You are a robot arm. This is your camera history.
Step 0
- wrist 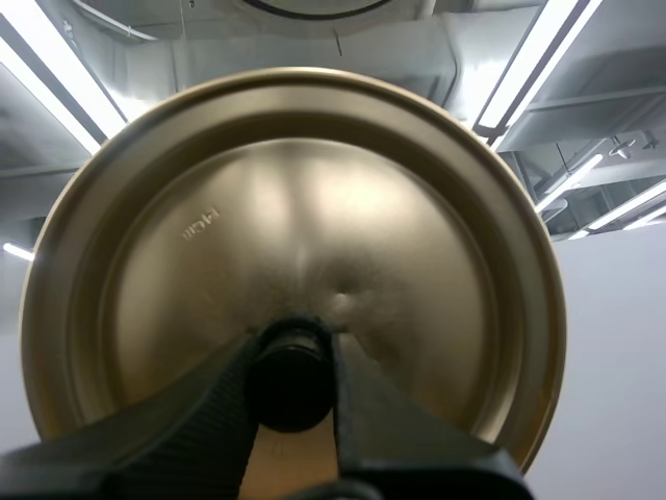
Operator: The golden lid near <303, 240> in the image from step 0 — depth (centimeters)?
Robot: 15.4
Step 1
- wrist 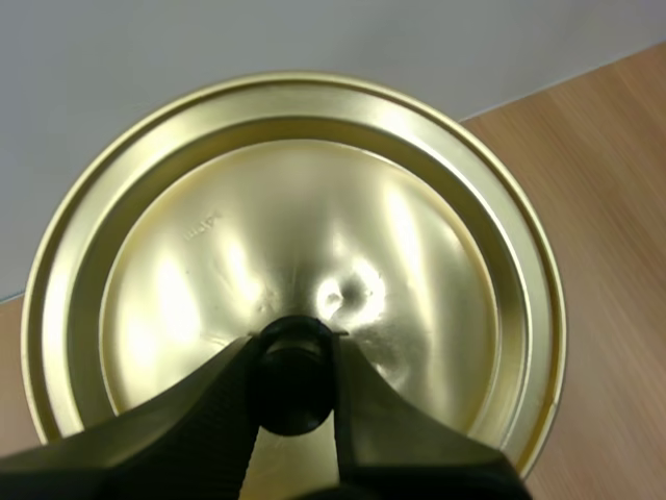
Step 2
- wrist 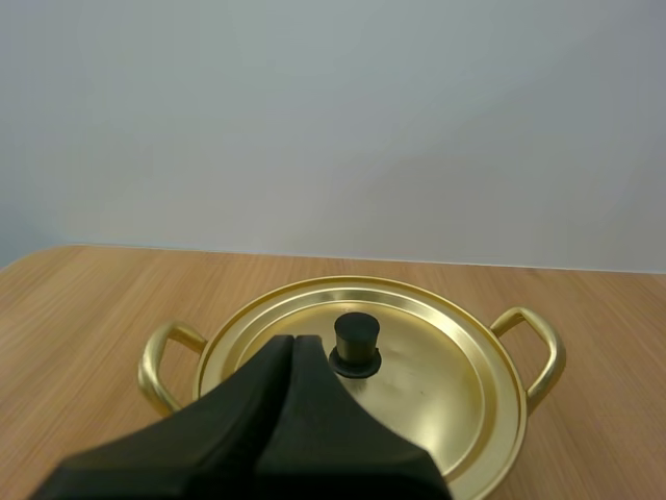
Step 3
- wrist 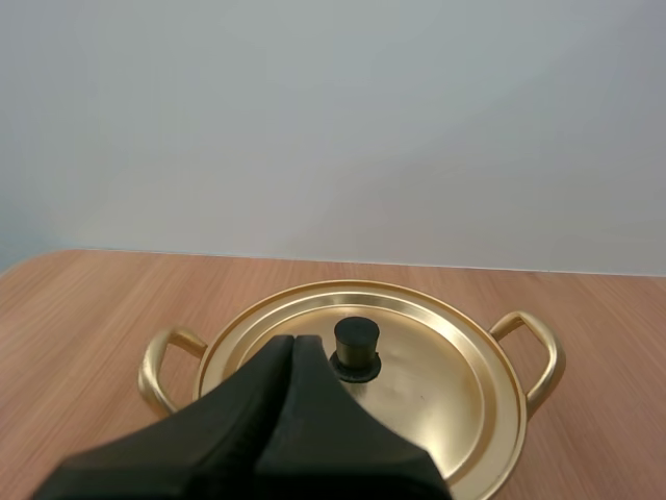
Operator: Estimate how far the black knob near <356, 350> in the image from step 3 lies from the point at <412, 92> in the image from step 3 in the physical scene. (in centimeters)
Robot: 25.2
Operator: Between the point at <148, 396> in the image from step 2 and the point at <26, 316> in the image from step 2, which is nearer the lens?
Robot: point at <148, 396> in the image from step 2
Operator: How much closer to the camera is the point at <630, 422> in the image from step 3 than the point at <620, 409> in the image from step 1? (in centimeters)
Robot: 5.9
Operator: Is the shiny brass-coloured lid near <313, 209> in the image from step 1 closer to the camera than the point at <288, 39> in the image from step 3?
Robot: Yes
